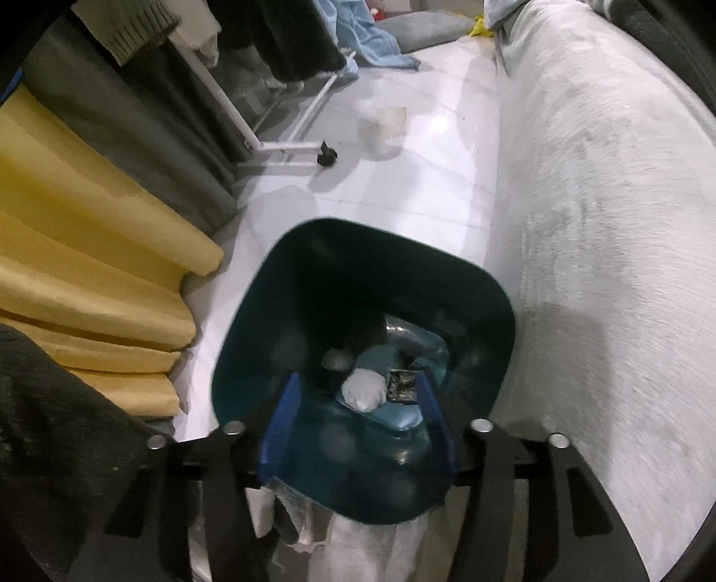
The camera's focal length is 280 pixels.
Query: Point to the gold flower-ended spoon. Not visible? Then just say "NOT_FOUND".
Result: NOT_FOUND
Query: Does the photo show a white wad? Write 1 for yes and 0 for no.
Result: 1
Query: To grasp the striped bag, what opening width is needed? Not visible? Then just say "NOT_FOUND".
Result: NOT_FOUND
